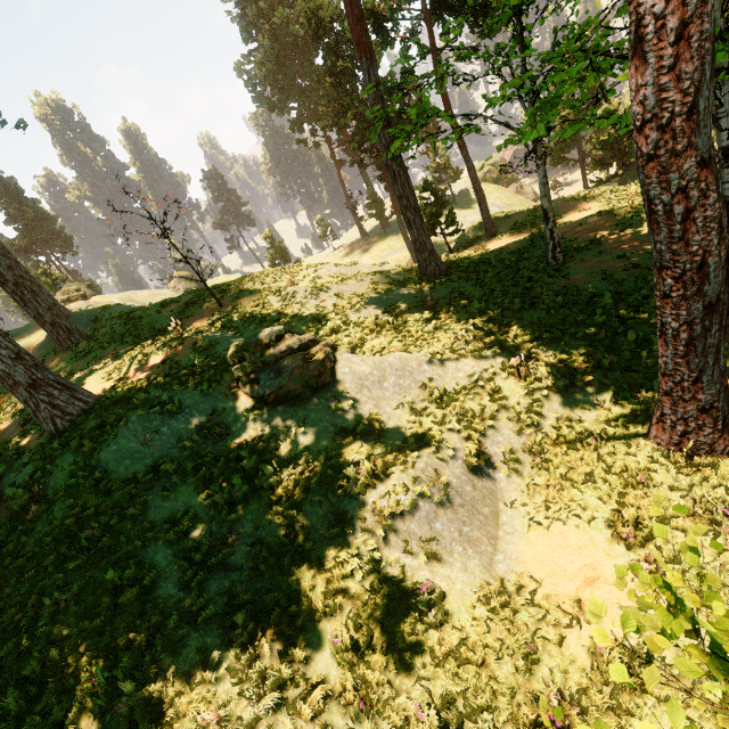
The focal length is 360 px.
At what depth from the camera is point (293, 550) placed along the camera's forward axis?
766cm

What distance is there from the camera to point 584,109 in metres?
38.5

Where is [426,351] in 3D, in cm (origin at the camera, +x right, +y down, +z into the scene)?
(198, -42, 1162)

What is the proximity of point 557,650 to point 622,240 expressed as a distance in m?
16.1

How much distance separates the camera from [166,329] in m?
17.7

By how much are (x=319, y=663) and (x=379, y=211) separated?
50.3 metres

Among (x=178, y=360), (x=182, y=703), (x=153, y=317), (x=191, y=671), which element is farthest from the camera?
(x=153, y=317)

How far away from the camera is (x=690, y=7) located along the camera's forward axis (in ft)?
13.4

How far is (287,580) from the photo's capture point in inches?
283

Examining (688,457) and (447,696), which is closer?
(447,696)

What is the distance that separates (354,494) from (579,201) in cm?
2636

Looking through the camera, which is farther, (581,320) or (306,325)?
(306,325)

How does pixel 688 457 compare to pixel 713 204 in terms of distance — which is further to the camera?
pixel 688 457

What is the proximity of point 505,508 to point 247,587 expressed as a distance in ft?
18.4

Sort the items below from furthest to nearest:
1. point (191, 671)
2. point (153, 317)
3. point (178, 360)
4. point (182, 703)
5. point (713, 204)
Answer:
point (153, 317), point (178, 360), point (191, 671), point (182, 703), point (713, 204)

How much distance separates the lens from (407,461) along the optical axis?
8109 mm

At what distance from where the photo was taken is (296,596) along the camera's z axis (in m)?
6.84

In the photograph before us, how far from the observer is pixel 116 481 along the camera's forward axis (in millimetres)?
9180

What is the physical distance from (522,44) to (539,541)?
14211mm

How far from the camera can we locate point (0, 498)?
34.7 feet

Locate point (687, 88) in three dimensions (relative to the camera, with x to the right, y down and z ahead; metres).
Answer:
(3.91, -3.35, 4.41)

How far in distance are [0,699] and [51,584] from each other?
1915 millimetres

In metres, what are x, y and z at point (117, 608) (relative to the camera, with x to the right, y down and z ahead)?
(-4.47, 4.43, 6.61)
